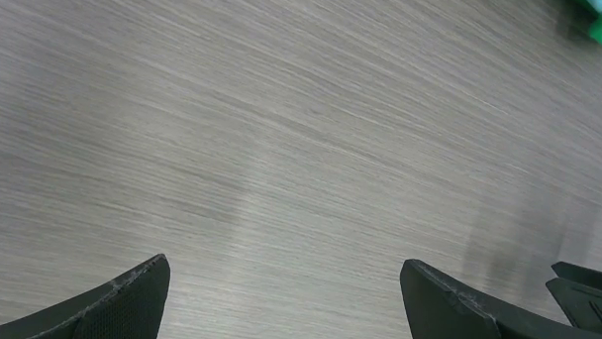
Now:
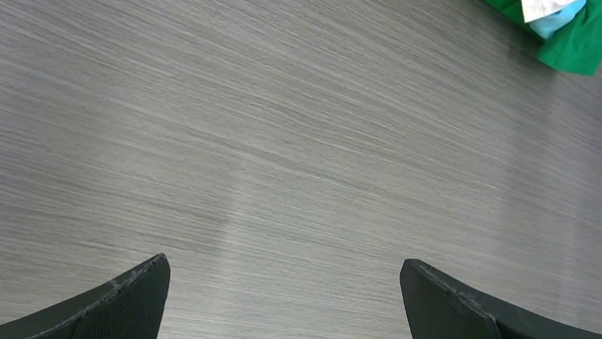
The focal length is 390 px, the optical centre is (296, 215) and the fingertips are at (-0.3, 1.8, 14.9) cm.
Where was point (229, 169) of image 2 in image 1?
[254, 138]
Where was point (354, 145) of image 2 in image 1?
[385, 119]
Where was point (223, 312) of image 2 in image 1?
[241, 282]
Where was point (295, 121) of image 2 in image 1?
[325, 90]
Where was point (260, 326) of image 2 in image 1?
[277, 298]
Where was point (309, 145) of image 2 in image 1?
[338, 116]
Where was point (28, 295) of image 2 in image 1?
[50, 253]
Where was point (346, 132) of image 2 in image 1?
[376, 104]
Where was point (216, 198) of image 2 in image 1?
[239, 166]
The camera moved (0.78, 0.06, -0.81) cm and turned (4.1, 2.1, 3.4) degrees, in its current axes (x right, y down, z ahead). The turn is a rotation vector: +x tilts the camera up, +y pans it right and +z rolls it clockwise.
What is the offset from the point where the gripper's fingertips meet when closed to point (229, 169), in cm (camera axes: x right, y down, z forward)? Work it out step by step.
In image 1: (254, 138)
Lens distortion: small
With the camera's turn undone = (254, 138) rotated by (-4.1, -2.1, -3.4) degrees = (236, 169)
Shift in x = 236 - 229 = 7 px, too small to triangulate
Depth by eye ≈ 34.1 cm
Right of the camera = (x - centre x) · depth / focal length = (229 - 296) · 34.1 / 390 = -5.9 cm
Down from the camera = (y - centre y) · depth / focal length = (169 - 215) · 34.1 / 390 = -4.0 cm
Offset = (right, down, depth) - fingertips = (-5.9, -4.0, 34.1) - (-0.3, 1.8, 14.9) = (-5.6, -5.8, 19.2) cm
Between the fingers? no
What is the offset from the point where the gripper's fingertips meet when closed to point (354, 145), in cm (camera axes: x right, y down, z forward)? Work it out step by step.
In image 1: (385, 119)
Lens distortion: small, but the shift is too small to rely on once the turn is undone
Depth by eye ≈ 39.1 cm
Right of the camera = (x - centre x) · depth / focal length = (354 - 296) · 39.1 / 390 = 5.8 cm
Down from the camera = (y - centre y) · depth / focal length = (145 - 215) · 39.1 / 390 = -7.0 cm
Offset = (right, down, depth) - fingertips = (5.8, -7.0, 39.1) - (-0.3, 1.8, 14.9) = (6.1, -8.8, 24.2) cm
Between the fingers? no
